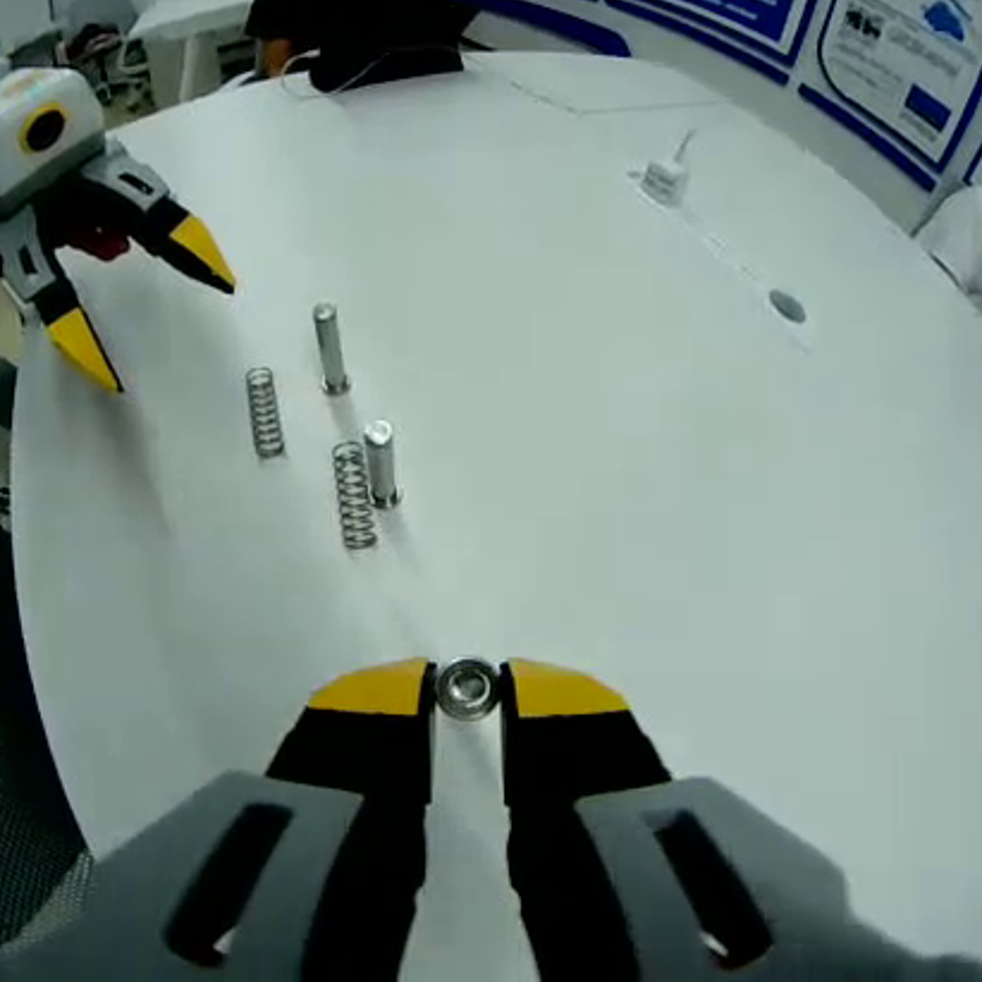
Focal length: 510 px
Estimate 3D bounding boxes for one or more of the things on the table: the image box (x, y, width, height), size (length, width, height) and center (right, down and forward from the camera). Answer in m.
1. silver metal pin: [363, 421, 38, 88]; [0.012, 0.011, 0.058]; [-0.047, -0.007, 0.216] m
2. silver metal pin: [313, 303, 38, 94]; [0.014, 0.010, 0.057]; [-0.080, -0.069, 0.242] m

